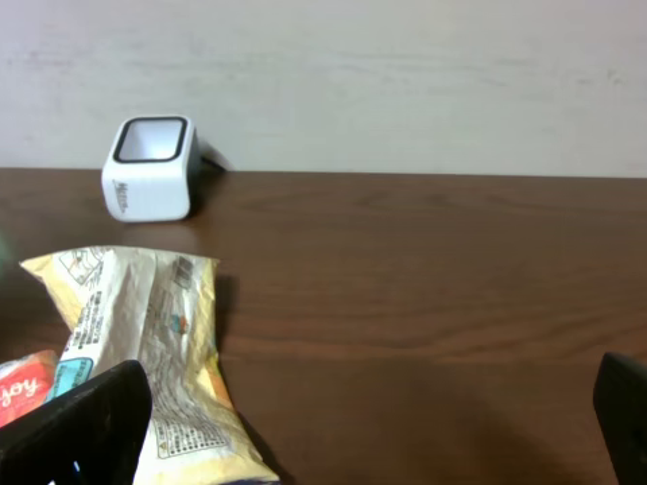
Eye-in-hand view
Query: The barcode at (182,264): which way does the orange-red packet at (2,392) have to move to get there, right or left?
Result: Right
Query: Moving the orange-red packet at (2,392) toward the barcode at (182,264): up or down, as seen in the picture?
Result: Up
